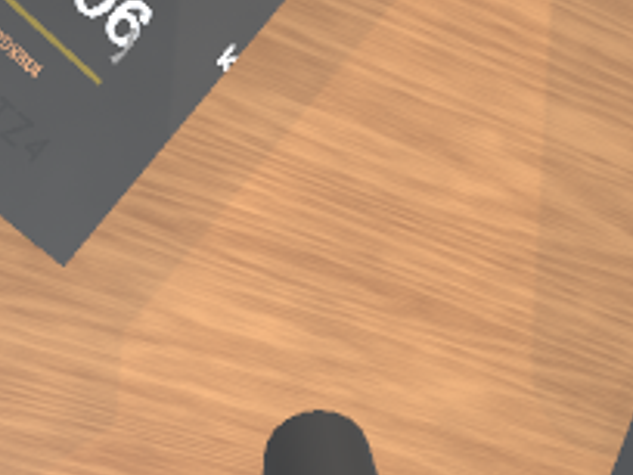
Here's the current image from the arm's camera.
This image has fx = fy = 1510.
Question: How far does the camera sit from the spot at pixel column 268, row 293 (millimeters)?
Answer: about 552 mm

Question: Depth estimate for the spot at pixel column 305, row 104, please. [millimeters]
Answer: about 542 mm

Question: Work out how far the spot at pixel column 395, row 76 is from the camera's viewpoint. [millimeters]
Answer: about 556 mm

Question: How far off is the spot at pixel column 159, row 467 from whoever took this picture (millimeters)?
Answer: about 547 mm

Question: So how far away from us is the spot at pixel column 48, row 203 in this picture (millimeters)?
Answer: about 476 mm

